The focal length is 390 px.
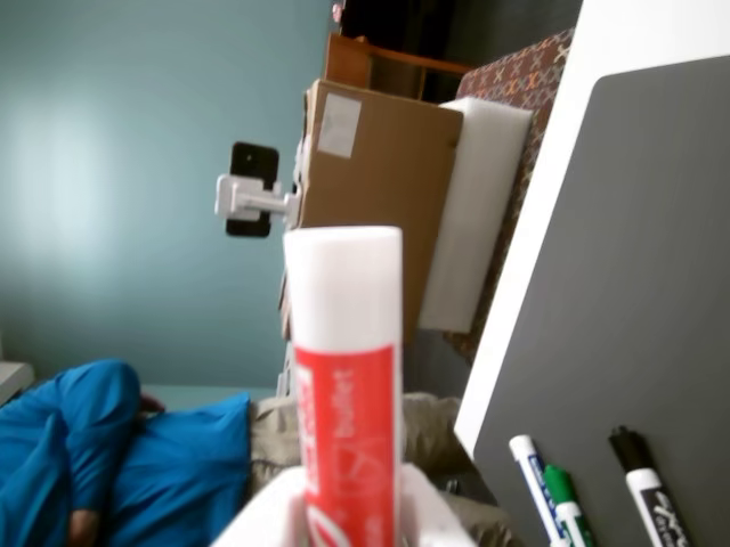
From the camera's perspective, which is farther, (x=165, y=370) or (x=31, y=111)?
(x=165, y=370)

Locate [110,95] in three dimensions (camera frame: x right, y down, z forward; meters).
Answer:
(-1.437, -1.047, 2.248)

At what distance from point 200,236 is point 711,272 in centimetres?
273.4

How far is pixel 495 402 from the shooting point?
1.352 feet

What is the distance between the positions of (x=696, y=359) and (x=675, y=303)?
0.04m

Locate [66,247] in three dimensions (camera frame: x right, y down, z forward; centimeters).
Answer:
(-187.6, -19.8, 251.1)

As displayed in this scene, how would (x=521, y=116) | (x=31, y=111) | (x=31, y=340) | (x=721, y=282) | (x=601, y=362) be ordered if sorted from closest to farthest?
(x=721, y=282) < (x=601, y=362) < (x=521, y=116) < (x=31, y=111) < (x=31, y=340)

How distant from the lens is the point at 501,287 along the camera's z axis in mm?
425

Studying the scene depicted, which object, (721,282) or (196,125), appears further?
(196,125)

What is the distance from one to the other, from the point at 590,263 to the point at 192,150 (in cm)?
256.2

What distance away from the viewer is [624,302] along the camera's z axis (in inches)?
10.92

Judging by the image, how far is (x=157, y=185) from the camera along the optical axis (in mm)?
2466

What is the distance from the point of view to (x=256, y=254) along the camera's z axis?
2.74m

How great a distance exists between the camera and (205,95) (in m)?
2.33

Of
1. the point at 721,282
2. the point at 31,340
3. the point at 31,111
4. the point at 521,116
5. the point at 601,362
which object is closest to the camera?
the point at 721,282

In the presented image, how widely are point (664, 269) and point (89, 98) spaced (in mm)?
2832

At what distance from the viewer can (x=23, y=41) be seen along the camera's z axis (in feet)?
6.84

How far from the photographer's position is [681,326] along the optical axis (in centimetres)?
23.6

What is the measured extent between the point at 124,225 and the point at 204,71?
106.9cm

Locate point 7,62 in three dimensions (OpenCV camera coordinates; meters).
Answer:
(-1.952, -1.194, 2.103)

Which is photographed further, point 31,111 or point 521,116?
point 31,111

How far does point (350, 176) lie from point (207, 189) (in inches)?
88.33

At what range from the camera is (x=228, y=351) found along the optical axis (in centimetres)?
298.4
